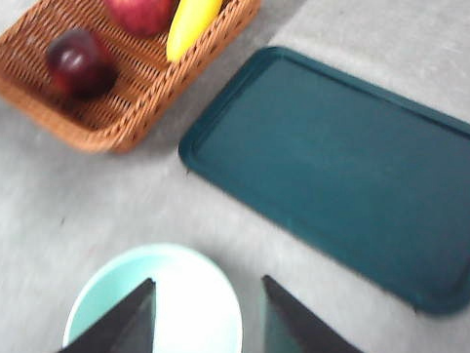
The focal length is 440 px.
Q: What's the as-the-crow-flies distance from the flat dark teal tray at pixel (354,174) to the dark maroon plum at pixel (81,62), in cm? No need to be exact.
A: 26 cm
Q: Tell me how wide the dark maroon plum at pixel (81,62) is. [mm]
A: 62 mm
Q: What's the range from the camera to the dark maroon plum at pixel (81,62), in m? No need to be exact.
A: 0.41 m
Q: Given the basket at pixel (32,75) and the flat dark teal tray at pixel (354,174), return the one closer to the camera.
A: the flat dark teal tray
